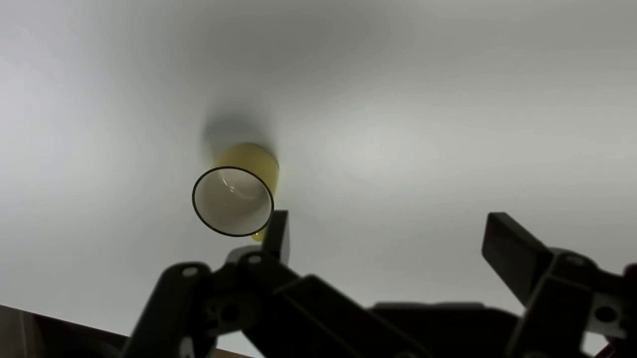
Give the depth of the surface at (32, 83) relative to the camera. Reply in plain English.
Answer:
I'd say 45 cm.
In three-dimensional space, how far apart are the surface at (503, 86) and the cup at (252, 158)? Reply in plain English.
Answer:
They're about 31 cm apart.
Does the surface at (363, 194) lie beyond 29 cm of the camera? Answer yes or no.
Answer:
Yes.
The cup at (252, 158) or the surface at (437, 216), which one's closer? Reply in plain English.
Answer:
It's the cup at (252, 158).
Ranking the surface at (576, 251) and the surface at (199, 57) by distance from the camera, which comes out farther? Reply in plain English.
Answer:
The surface at (576, 251).
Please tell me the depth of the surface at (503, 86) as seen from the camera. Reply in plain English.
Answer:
The depth is 43 cm.
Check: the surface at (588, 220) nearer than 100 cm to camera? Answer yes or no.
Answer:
Yes.
